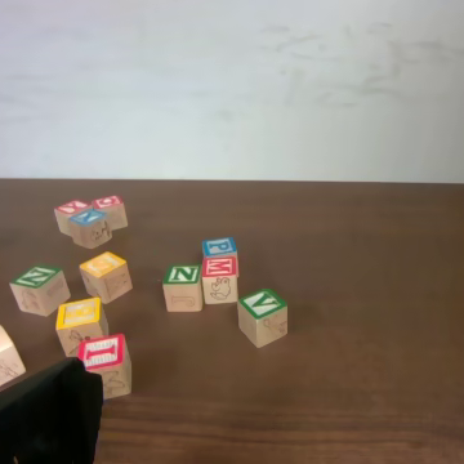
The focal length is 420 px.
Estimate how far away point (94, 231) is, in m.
0.454
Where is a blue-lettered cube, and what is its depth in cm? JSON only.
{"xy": [89, 230], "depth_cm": 44.7}
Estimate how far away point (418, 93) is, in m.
0.569
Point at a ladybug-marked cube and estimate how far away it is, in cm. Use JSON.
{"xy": [38, 288], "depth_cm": 34.8}
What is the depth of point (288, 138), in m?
0.599
